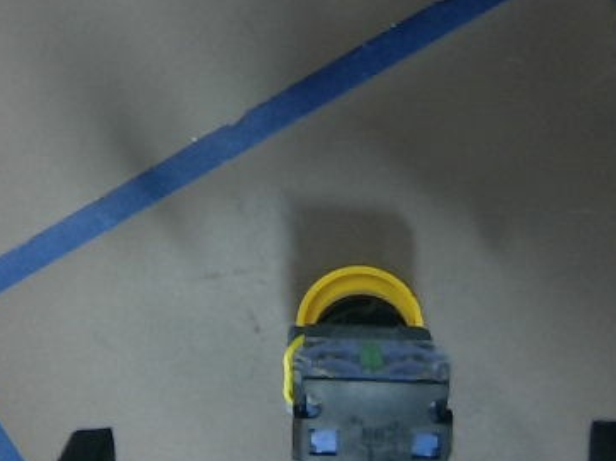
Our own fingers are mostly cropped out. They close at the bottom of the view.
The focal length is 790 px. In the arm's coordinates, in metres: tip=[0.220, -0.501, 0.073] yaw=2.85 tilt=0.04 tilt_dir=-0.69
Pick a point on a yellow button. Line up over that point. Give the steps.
Yellow button: pixel (363, 385)
Where the gripper would land: (344, 409)
Error right in the picture ≈ 0.005 m
Error up in the picture ≈ 0.006 m
Picture right, in the arm's axes = (cos(yaw), sin(yaw)) = (cos(2.85), sin(2.85)) = (-0.958, 0.287)
Picture up, in the arm's axes = (-sin(yaw), cos(yaw)) = (-0.287, -0.958)
Move = error right * picture right + error up * picture up = 0.005 * (-0.958, 0.287) + 0.006 * (-0.287, -0.958) = (-0.007, -0.004) m
New position = tip + move = (0.220, -0.501) + (-0.007, -0.004) = (0.213, -0.505) m
Length of the move = sqrt((-0.007)^2 + (-0.004)^2) = 0.008 m
Lined up already (within 0.02 m)? 0.008 < 0.02, so yes
